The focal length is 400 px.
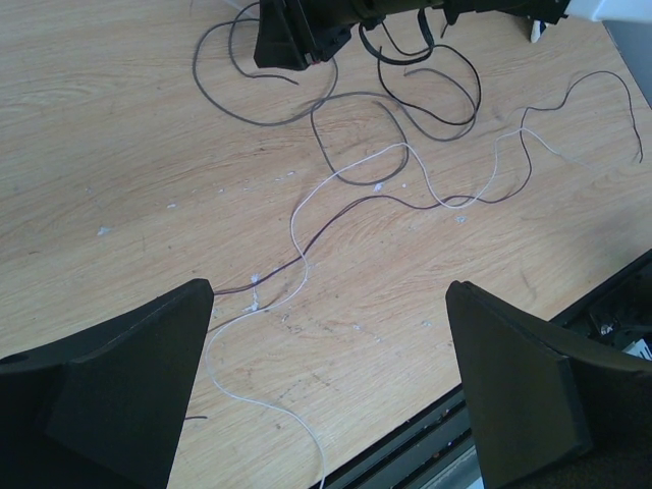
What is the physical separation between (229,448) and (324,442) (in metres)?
0.093

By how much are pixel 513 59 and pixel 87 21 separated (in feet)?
1.828

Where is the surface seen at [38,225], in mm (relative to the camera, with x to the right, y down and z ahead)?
(-267, -18, 365)

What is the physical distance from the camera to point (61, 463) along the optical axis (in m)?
0.071

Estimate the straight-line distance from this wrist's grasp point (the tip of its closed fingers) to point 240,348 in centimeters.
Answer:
27.1

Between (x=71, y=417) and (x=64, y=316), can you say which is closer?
(x=71, y=417)

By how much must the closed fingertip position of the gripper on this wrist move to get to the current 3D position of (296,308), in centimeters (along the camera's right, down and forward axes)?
(-2.5, 4.8, 26.9)

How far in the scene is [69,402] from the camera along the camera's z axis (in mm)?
70

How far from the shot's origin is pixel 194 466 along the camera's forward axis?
0.362 m

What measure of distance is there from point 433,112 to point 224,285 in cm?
34.6

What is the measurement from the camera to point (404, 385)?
17.15 inches

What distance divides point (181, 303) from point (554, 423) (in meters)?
0.100

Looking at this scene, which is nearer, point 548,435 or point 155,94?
point 548,435

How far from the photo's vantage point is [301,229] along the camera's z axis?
438 mm

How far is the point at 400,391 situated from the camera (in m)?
0.433

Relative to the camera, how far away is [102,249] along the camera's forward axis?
37.7 cm

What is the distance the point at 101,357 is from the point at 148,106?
403 mm

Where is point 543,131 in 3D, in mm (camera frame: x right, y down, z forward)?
(313, -164, 572)

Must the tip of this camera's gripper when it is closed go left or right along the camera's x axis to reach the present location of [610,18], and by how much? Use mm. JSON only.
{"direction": "right", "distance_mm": 175}

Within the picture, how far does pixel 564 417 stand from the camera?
74mm

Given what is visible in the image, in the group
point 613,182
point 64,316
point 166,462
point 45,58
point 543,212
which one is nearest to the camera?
point 166,462

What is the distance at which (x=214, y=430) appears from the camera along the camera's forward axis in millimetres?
373

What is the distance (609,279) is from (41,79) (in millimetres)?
728

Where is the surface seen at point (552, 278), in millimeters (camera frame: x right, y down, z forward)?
(299, 44, 523)

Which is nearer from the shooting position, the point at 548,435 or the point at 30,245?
the point at 548,435

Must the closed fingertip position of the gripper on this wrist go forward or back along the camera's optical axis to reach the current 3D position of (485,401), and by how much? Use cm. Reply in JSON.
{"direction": "back", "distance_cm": 3.8}

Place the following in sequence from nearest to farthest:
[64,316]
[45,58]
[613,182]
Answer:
1. [64,316]
2. [45,58]
3. [613,182]
